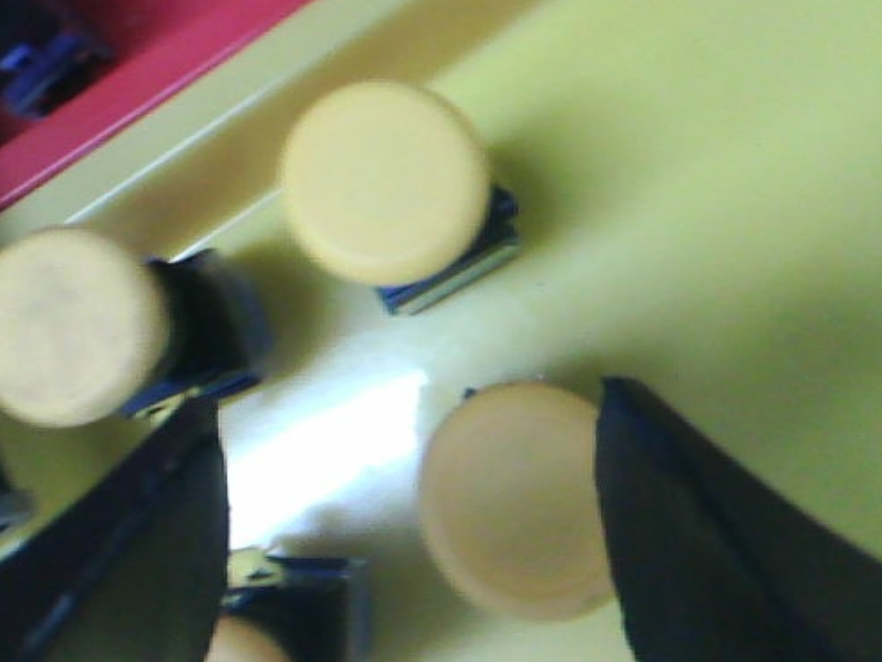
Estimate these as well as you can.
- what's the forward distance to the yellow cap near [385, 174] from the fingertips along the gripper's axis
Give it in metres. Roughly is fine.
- ~0.05 m.
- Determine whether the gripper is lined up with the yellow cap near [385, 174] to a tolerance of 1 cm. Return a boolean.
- False
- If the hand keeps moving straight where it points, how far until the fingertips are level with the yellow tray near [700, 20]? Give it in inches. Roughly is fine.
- ~5 in.
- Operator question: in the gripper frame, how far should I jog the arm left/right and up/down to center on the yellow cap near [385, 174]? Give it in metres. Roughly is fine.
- 0.01 m left, 0.02 m up.
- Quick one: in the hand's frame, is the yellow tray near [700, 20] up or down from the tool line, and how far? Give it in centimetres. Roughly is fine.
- 4 cm up.
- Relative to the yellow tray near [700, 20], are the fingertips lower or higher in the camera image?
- Lower.
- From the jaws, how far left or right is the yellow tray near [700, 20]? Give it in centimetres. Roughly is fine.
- 7 cm right.
